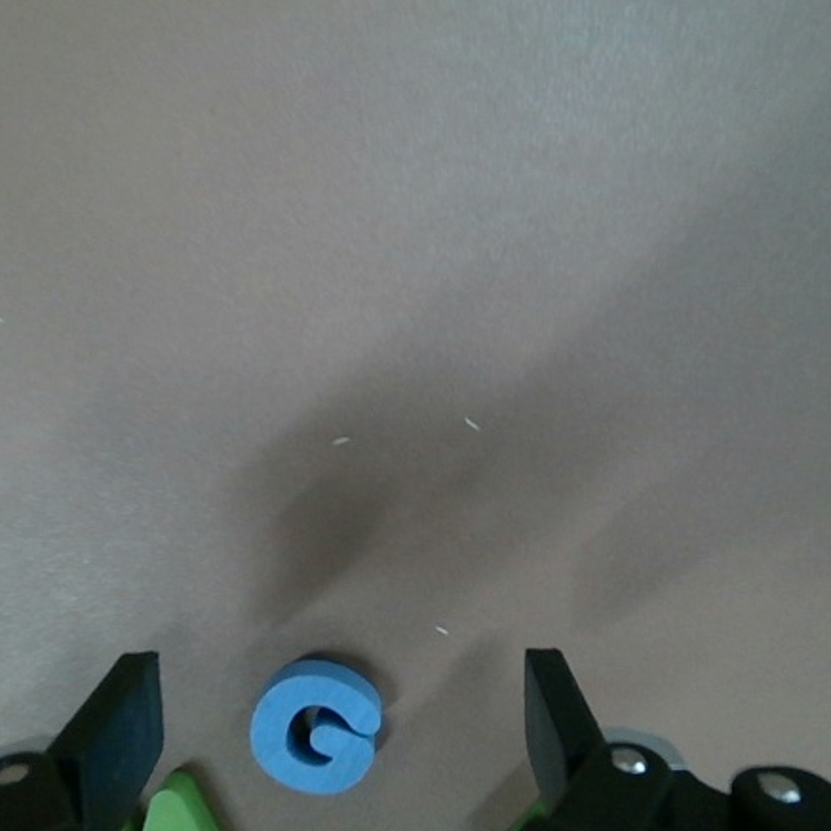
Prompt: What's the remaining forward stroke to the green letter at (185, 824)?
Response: Looks like 1.6 cm.

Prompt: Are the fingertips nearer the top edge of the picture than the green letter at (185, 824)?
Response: Yes.

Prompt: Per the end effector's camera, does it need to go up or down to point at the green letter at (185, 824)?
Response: In the picture, down.

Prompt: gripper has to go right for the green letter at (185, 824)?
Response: no

